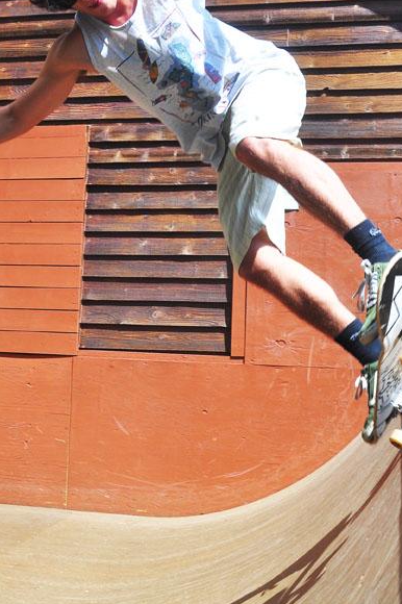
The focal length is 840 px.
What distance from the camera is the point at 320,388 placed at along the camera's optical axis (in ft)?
20.5

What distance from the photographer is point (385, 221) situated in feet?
20.2

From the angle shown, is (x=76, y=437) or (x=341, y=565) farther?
(x=76, y=437)

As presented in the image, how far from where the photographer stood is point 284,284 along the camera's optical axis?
284cm

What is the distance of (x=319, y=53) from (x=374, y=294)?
4.55 m

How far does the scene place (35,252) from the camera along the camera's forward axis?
700 cm

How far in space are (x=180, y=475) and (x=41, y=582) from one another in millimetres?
2030

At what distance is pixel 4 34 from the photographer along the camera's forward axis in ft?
23.9

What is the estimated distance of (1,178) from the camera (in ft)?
23.3

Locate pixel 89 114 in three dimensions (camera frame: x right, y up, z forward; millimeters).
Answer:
(-940, 1575, 7007)

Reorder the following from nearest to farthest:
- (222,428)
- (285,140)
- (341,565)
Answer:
(341,565), (285,140), (222,428)

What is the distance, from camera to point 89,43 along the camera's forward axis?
3.16 metres

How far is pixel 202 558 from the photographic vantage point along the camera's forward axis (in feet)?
14.3

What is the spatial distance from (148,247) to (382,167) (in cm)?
197

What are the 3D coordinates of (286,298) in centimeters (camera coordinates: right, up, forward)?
(29, 1, 281)

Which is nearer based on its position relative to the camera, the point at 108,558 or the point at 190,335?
the point at 108,558

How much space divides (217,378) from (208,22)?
3.70 m

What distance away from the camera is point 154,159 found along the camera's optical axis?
684cm

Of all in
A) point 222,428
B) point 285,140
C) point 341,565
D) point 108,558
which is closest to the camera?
point 341,565

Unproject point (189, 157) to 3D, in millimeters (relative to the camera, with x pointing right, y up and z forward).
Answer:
(-98, 1168, 6776)

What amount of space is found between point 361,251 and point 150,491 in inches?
172

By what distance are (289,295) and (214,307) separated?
3830 mm

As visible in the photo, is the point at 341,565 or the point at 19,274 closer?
the point at 341,565
